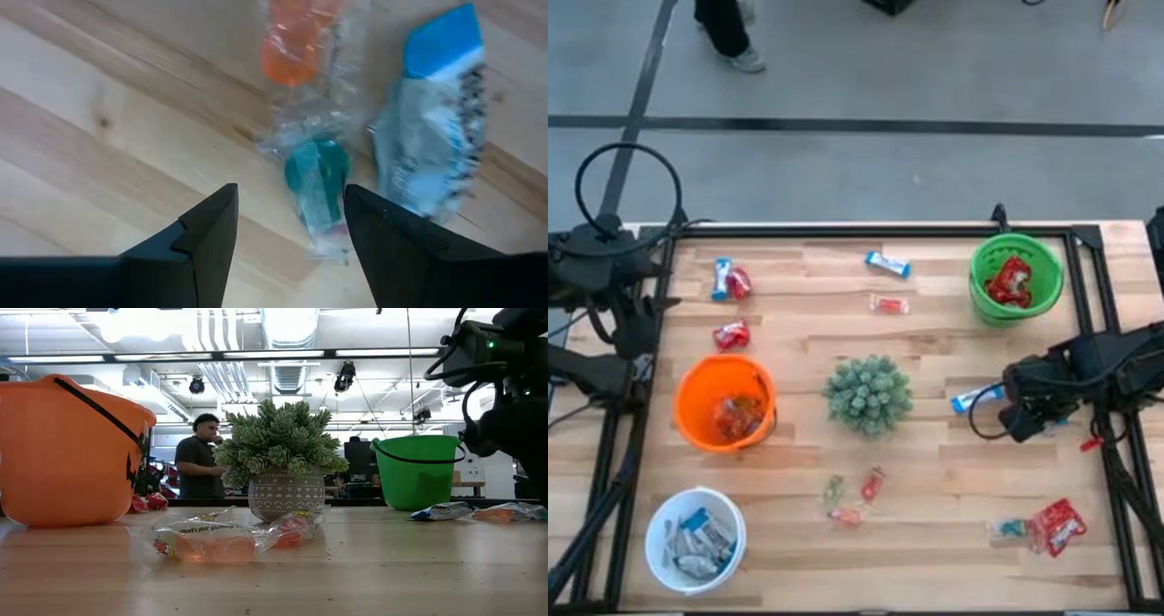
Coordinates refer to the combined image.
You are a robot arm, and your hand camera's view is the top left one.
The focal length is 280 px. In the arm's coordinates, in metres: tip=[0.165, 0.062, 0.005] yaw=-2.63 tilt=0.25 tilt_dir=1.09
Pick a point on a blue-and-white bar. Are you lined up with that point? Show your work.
Blue-and-white bar: pixel (432, 146)
Spot straight below the gripper: (302, 186)
Gap right in the image ≈ 0.042 m
Gap up in the image ≈ 0.027 m
Image right, in the arm's axes = (cos(yaw), sin(yaw)) = (cos(-2.63), sin(-2.63)) = (-0.872, -0.490)
Image up, in the arm's axes = (-sin(yaw), cos(yaw)) = (0.490, -0.872)
Move = gap right * image right + gap up * image up = 0.042 * (-0.872, -0.490) + 0.027 * (0.490, -0.872) = (-0.023, -0.044) m
Goal = tip + move = (0.165, 0.062) + (-0.023, -0.044) = (0.142, 0.018) m
Length of the move = sqrt((-0.023)^2 + (-0.044)^2) = 0.050 m
Lined up (within 0.02 m)? 0.050 >= 0.02, so no
